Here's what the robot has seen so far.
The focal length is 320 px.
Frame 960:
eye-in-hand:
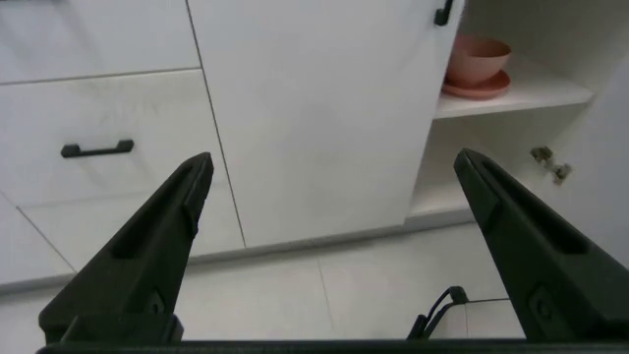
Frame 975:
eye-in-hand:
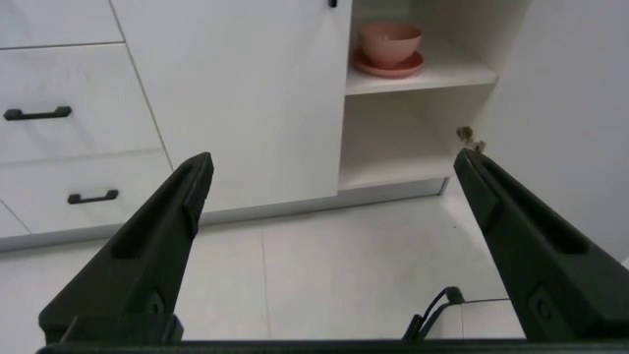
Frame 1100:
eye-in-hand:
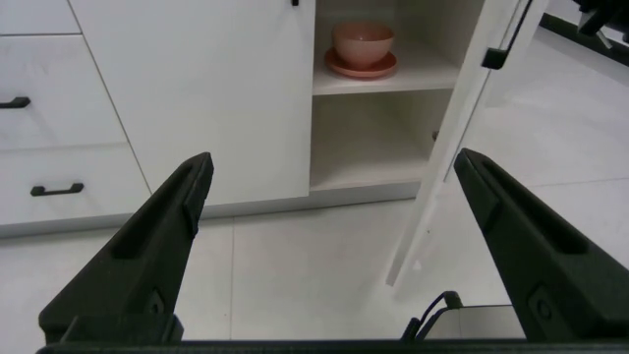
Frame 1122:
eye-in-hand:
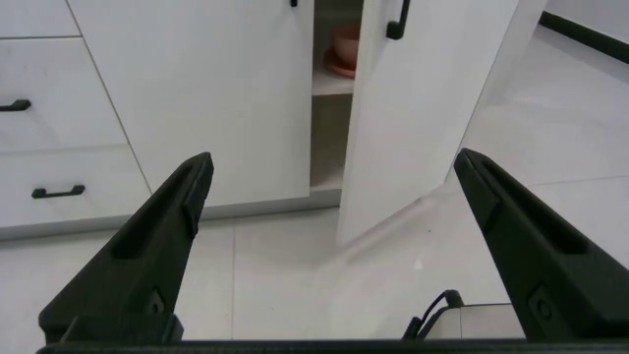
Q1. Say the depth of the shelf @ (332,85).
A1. 70.4 cm

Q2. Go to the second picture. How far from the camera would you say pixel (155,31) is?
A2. 54.0 cm

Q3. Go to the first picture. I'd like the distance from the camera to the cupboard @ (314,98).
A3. 52.7 cm

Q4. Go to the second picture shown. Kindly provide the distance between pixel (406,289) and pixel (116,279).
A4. 80.5 cm

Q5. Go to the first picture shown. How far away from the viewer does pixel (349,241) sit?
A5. 87.6 cm

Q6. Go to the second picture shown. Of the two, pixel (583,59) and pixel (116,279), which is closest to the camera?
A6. pixel (116,279)

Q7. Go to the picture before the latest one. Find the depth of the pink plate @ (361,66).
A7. 73.5 cm

